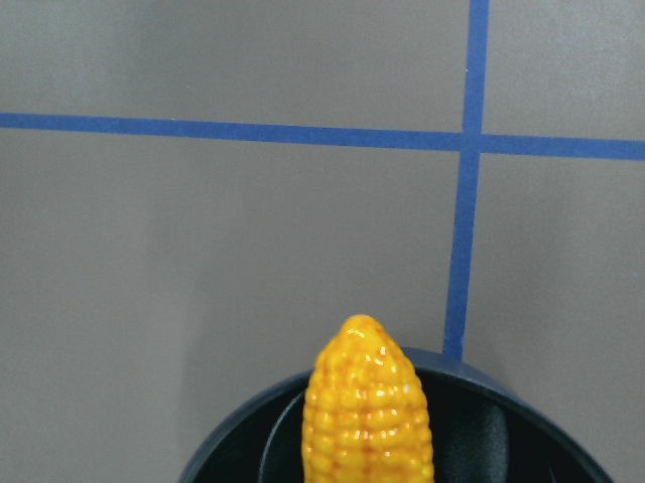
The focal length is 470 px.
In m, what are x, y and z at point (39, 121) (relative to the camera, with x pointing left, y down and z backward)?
(0.183, -0.077, -0.299)

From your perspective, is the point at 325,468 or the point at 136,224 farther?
the point at 136,224

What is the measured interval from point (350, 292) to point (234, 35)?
0.547ft

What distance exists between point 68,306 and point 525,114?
0.29 m

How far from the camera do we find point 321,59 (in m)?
0.27

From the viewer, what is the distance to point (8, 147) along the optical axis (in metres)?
0.30

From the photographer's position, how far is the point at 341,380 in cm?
15.5

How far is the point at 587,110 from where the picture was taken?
23.6 centimetres

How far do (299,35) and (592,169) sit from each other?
17.4cm

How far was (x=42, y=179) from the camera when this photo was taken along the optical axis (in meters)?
0.29

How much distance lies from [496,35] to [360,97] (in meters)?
0.08

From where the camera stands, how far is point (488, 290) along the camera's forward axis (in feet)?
0.78

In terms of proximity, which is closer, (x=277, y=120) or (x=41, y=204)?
(x=277, y=120)

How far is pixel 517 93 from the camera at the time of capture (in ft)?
0.80

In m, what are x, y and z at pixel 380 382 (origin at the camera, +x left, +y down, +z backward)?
(-0.019, 0.047, -0.153)

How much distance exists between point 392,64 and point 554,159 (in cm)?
9.9

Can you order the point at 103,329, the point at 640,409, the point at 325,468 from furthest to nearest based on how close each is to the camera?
the point at 103,329, the point at 640,409, the point at 325,468

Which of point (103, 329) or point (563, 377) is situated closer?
point (563, 377)

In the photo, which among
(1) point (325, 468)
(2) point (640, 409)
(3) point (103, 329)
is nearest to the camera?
(1) point (325, 468)

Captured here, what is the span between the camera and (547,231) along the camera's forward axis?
9.26 inches

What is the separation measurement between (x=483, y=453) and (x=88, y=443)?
0.22m

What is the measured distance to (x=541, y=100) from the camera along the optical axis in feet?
0.79

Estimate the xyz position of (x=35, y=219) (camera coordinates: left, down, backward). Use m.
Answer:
(0.182, -0.013, -0.294)
